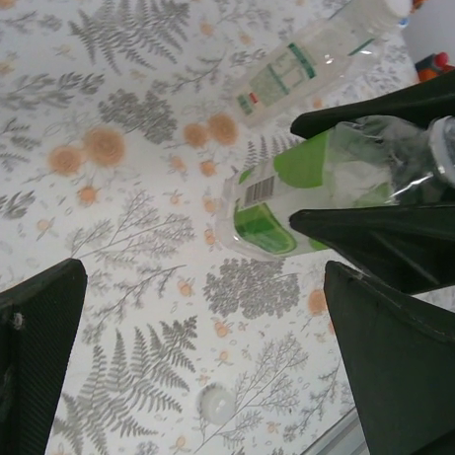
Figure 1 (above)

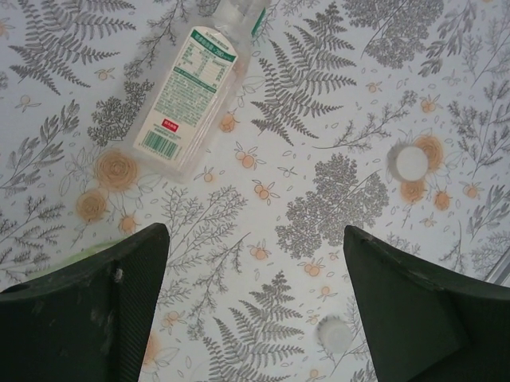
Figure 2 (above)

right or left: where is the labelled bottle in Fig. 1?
Right
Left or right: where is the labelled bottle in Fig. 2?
Left
